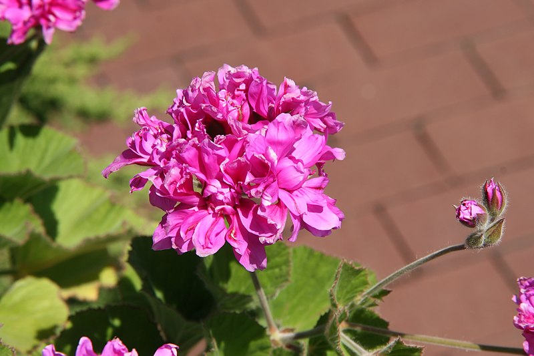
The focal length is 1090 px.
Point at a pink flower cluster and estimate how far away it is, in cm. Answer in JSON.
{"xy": [236, 165], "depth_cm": 40.9}
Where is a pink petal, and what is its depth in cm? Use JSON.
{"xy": [246, 246], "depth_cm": 41.2}
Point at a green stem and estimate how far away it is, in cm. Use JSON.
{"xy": [434, 340], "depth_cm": 43.9}
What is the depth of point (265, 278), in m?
0.48
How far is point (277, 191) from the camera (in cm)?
40.9
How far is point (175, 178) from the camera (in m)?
0.41
